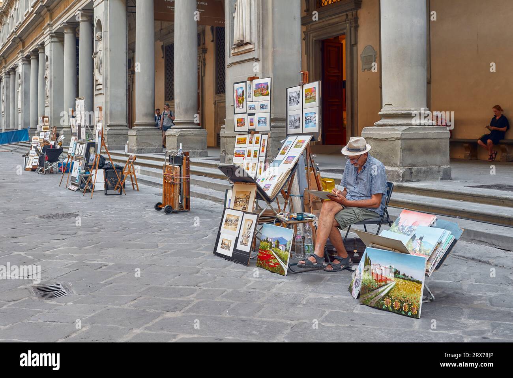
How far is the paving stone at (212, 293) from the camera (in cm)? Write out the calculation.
Edge pixels: (195, 293), (224, 294)
Actual size ≈ 22.1 cm
Apparent size = √((224 − 195)² + (294 − 293)²) = 29 px
Focal length ≈ 550 px
Depth = focal length × actual size / apparent size = 550 × 22.1 / 29 = 419.1 cm
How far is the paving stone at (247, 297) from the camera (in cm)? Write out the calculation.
Edge pixels: (223, 296), (266, 296)
Actual size ≈ 32.2 cm
Apparent size = 266 − 223 = 43 px
Depth = focal length × actual size / apparent size = 550 × 32.2 / 43 = 411.9 cm
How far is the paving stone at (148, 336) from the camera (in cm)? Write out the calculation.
Edge pixels: (129, 337), (176, 337)
Actual size ≈ 28.4 cm
Apparent size = 176 − 129 = 47 px
Depth = focal length × actual size / apparent size = 550 × 28.4 / 47 = 332.3 cm
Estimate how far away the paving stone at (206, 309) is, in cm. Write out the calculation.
Edge pixels: (187, 307), (231, 310)
Actual size ≈ 31.0 cm
Apparent size = √((231 − 187)² + (310 − 307)²) = 44 px
Depth = focal length × actual size / apparent size = 550 × 31.0 / 44 = 387.5 cm
